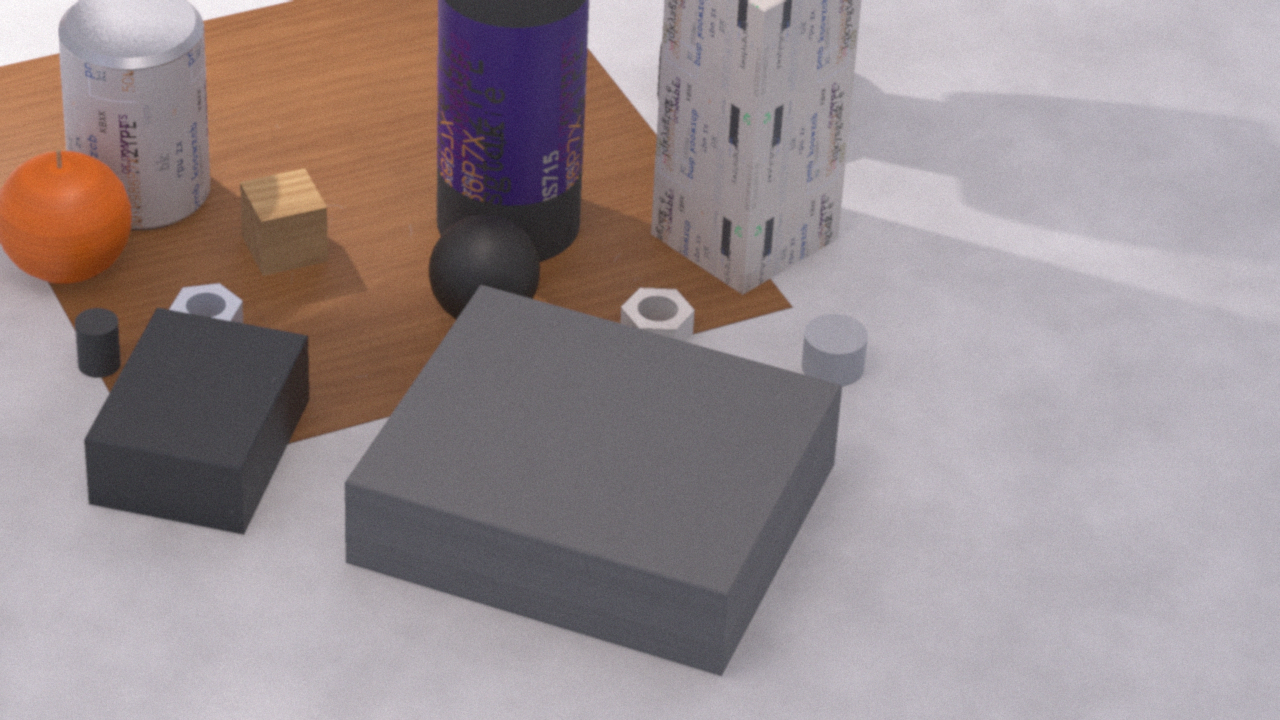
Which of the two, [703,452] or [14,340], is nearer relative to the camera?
[703,452]

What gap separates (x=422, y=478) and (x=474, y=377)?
0.077 m

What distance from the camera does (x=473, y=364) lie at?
1.751 m

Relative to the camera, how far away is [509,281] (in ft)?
5.974

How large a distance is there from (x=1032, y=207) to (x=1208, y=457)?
0.212 metres

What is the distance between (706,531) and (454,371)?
16.1 centimetres

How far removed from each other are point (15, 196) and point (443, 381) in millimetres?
257

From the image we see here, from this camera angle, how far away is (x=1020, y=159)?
1.987m

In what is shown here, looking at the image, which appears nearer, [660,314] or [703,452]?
[703,452]

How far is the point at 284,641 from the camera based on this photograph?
167.4 cm

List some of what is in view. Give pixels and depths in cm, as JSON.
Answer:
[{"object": "can", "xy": [139, 101], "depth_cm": 184.8}, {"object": "block", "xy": [284, 222], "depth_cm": 186.4}]

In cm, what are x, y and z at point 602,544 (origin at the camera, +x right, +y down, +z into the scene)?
(-1.7, 8.4, 165.6)

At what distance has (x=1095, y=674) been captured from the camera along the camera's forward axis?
1.680 m

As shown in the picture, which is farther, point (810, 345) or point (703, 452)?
point (810, 345)

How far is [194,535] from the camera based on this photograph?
1.727 metres

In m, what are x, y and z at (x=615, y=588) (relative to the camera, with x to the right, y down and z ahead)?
(-0.011, 0.104, 1.658)

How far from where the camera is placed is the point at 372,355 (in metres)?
1.834

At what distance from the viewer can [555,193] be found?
187.5 centimetres
